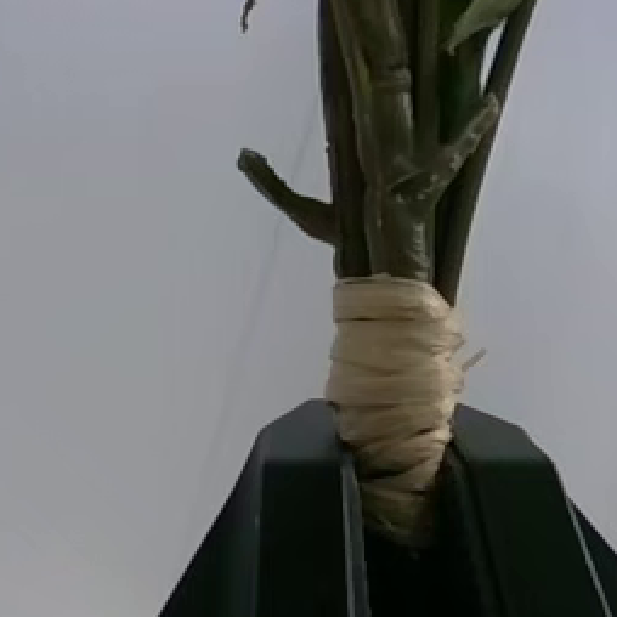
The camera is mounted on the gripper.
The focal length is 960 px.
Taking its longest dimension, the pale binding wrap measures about 21 millimeters.
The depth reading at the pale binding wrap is 81 millimeters.
